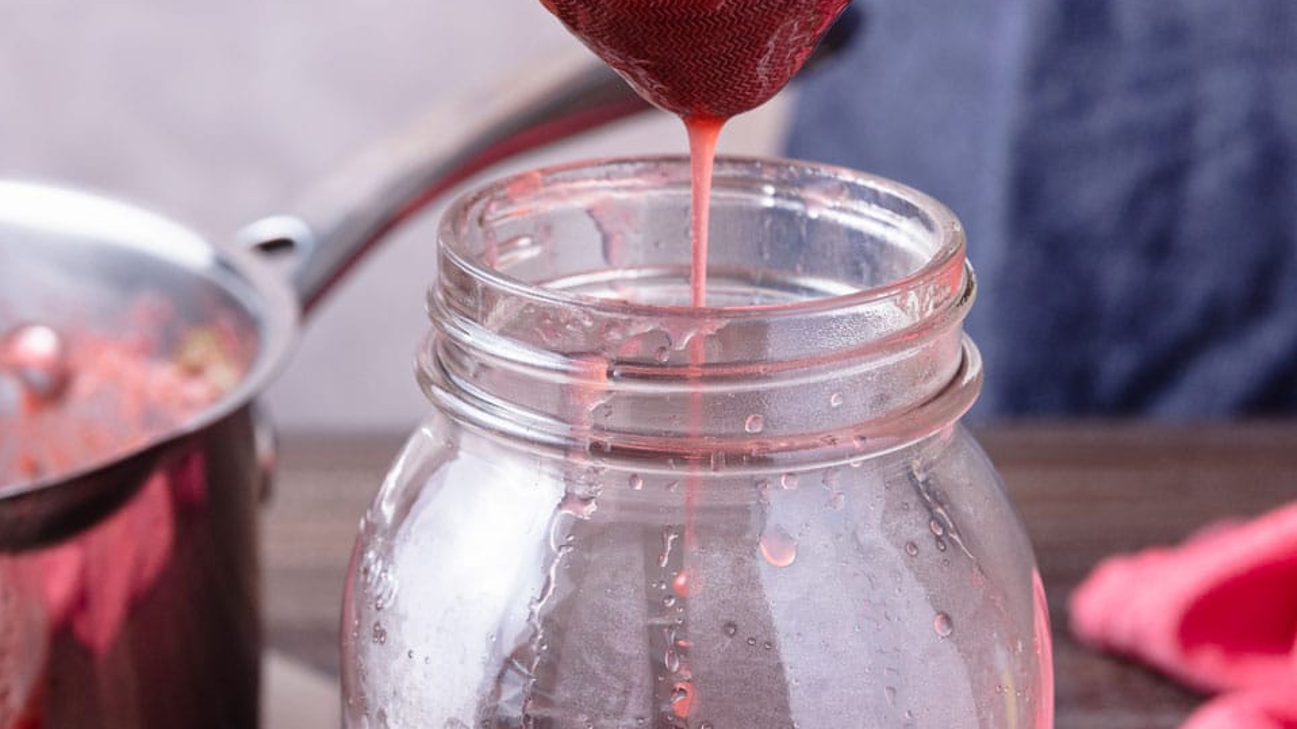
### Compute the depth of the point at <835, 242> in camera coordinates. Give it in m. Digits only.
0.537

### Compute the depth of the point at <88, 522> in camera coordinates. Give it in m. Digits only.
0.566

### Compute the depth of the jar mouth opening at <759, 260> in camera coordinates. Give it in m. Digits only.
0.547

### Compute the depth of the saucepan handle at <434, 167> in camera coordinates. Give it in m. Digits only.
0.704

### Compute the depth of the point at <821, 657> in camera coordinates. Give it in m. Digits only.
0.491

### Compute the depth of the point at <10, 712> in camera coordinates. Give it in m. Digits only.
0.566

